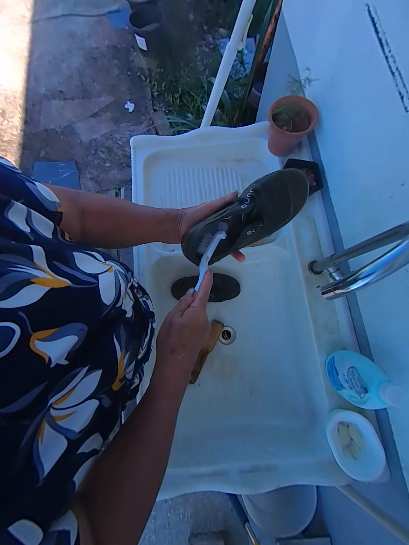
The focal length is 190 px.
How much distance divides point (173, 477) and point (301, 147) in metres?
0.975

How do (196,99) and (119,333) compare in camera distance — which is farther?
(196,99)

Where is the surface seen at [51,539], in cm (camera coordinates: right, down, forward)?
(-13.0, 22.7, 16.4)

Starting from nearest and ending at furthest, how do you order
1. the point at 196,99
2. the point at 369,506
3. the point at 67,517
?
the point at 67,517, the point at 369,506, the point at 196,99

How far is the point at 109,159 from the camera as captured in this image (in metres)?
1.589

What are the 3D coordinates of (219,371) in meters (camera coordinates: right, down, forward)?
(0.055, 0.352, 0.683)

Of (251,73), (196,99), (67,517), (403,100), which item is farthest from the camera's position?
(196,99)

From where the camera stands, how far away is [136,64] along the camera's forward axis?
1808 millimetres

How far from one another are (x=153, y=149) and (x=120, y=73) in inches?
75.50

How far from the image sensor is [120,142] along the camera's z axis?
1.619 metres

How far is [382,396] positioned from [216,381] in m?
0.454

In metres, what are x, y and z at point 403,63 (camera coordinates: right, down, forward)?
(0.334, -0.351, 0.322)

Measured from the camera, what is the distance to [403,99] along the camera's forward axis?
13.00 inches

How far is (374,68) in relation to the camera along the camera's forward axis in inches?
15.04

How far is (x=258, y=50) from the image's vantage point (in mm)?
852

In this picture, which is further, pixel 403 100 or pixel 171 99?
pixel 171 99

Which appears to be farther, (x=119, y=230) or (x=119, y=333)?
(x=119, y=230)

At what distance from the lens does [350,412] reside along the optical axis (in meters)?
0.451

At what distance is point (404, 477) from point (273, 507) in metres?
0.703

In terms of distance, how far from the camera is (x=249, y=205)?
290mm

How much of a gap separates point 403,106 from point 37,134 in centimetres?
241.5

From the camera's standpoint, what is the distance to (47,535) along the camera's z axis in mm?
164

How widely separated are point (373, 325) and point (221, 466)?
1.619 feet
